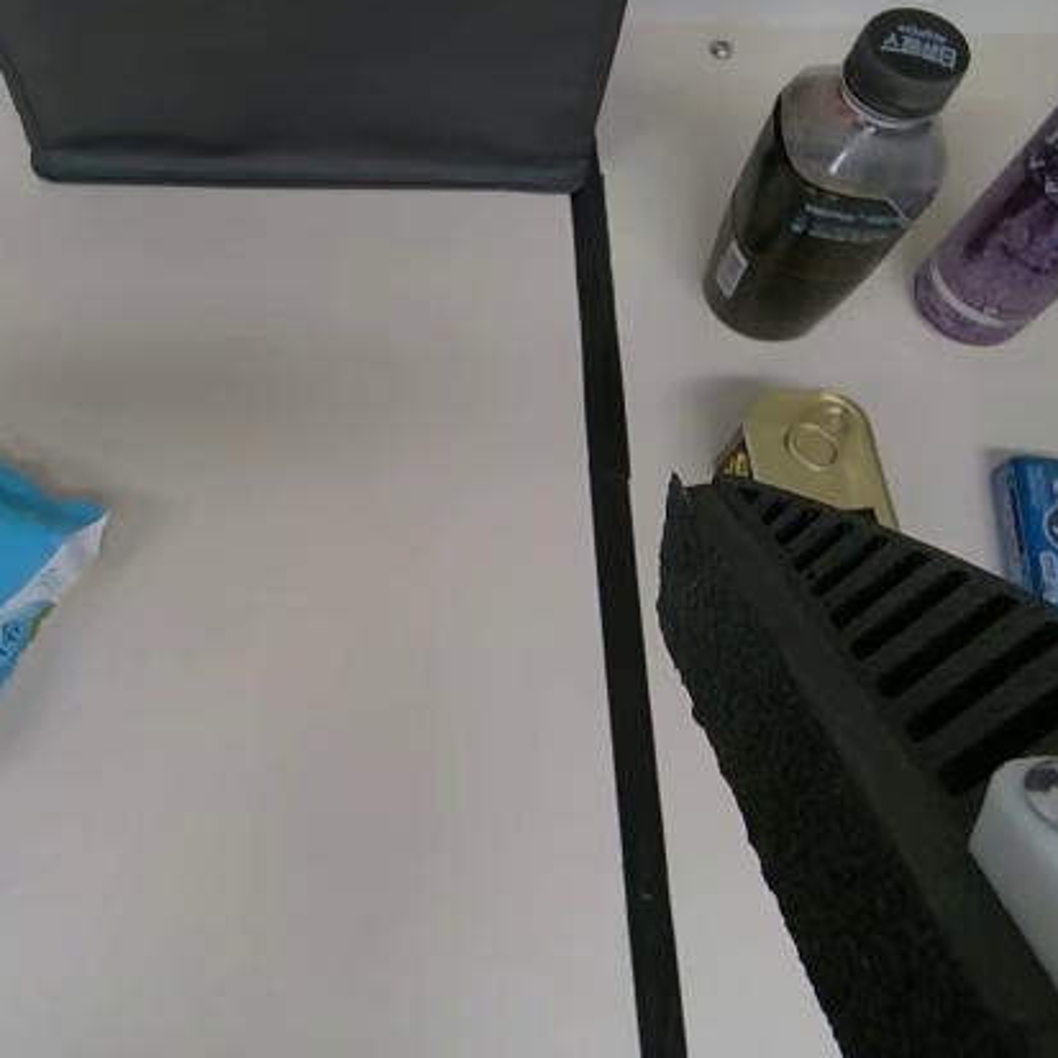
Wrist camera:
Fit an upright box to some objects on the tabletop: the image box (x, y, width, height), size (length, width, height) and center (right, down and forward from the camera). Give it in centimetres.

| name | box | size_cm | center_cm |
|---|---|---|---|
| dark plastic bottle | [704, 8, 267, 333] | [6.3, 5.8, 16.3] | [12.5, -13.9, 45.0] |

